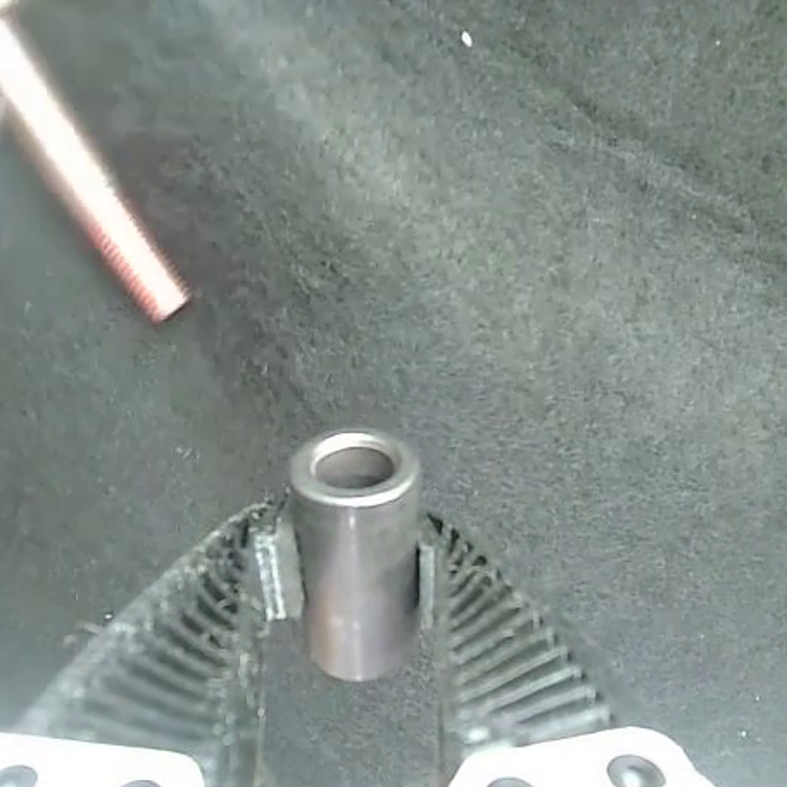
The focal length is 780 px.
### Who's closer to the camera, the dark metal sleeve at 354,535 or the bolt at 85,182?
The dark metal sleeve, it seems.

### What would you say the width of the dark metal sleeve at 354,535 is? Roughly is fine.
It measures about 0.02 m.

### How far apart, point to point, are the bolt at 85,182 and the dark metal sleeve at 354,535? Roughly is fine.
approx 0.12 m

